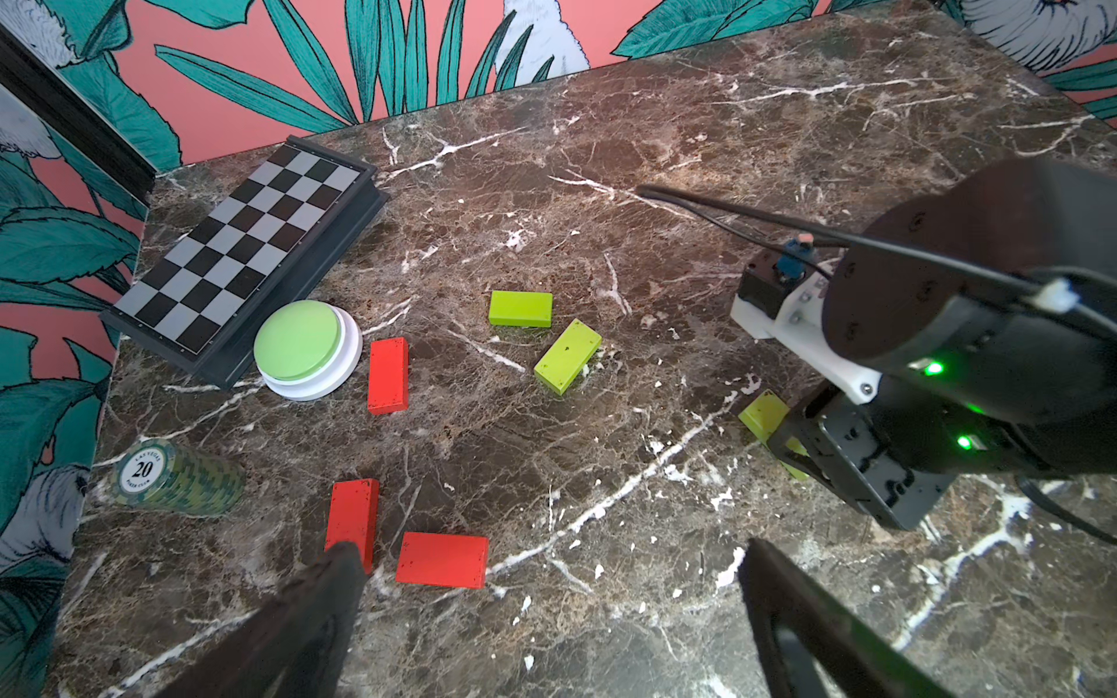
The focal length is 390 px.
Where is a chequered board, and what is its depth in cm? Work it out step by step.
Position in the image: (211, 272)
Edges: (155, 331), (315, 154)
Apparent size = √((315 - 155)² + (331 - 154)²) = 239 px
Physical size ≈ 22.3 cm
Distance from the camera = focal length · physical size / apparent size = 390 · 22.3 / 239 = 36.4 cm
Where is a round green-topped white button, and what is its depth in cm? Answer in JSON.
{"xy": [300, 333], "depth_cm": 33.9}
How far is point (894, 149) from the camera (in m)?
0.453
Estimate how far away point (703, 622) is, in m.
0.265
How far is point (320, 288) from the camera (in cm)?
40.1
